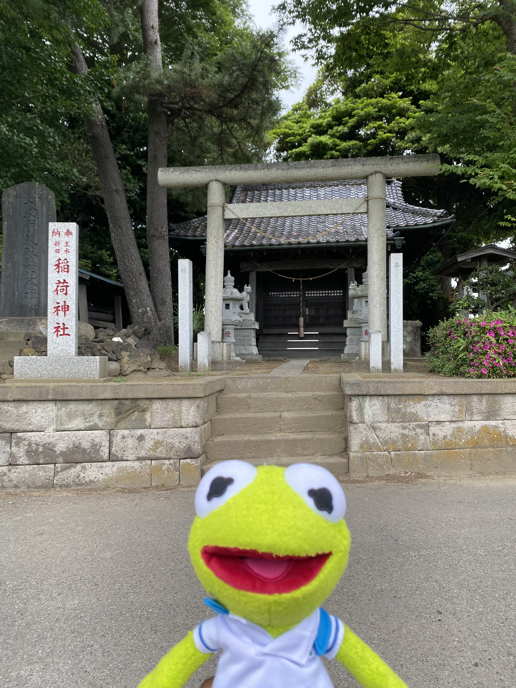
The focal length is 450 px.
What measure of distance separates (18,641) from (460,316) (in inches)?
250

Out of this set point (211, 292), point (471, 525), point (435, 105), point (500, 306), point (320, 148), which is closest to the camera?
point (471, 525)

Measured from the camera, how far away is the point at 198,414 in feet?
16.0

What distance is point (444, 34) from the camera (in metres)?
8.77

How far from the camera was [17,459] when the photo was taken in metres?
4.75

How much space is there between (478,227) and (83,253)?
14699 mm

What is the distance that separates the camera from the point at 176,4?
13.5m

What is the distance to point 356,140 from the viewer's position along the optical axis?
19.2m

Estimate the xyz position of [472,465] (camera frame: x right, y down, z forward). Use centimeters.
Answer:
(233, 132, 491)

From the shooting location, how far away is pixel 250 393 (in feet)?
19.8

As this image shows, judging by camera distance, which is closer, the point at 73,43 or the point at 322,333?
the point at 73,43

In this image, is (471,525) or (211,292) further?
(211,292)

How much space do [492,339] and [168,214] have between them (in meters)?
14.2

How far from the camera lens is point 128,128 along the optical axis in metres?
15.9

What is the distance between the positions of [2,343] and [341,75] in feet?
29.3

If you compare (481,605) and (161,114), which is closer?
(481,605)

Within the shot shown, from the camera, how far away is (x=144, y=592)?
8.64 feet

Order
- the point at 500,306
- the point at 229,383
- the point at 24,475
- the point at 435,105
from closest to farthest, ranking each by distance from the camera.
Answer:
the point at 24,475 < the point at 229,383 < the point at 500,306 < the point at 435,105

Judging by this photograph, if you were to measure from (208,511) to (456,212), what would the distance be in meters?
19.8

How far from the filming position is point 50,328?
17.9 feet

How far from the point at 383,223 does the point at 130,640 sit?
7.46 m

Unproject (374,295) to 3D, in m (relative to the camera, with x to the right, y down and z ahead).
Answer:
(2.04, -0.85, 7.88)

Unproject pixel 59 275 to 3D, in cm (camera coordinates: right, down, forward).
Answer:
(-238, -82, 542)
